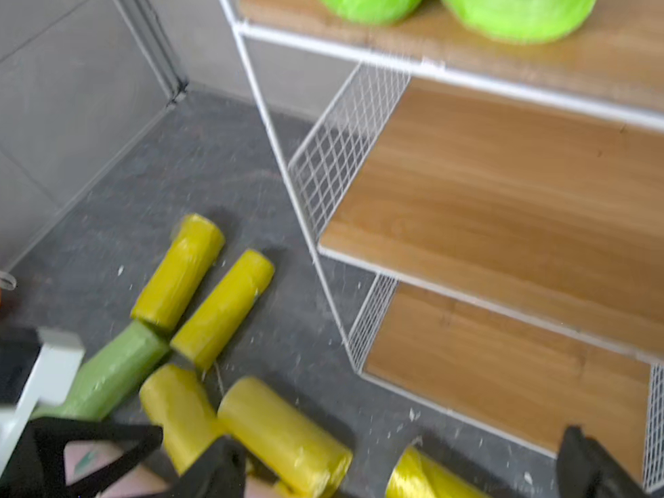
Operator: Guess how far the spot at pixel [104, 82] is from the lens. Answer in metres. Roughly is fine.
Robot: about 0.82 m
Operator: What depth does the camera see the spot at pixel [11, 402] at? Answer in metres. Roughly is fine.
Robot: about 0.27 m
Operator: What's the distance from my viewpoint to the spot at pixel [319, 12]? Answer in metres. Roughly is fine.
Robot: about 0.18 m
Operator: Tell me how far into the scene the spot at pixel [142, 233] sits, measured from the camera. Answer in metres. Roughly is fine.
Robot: about 0.71 m
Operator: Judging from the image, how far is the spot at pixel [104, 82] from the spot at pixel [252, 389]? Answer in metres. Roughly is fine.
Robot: about 0.59 m
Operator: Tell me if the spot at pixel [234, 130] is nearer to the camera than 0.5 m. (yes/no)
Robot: no
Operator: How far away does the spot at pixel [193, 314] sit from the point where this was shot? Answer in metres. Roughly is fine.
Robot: about 0.57 m
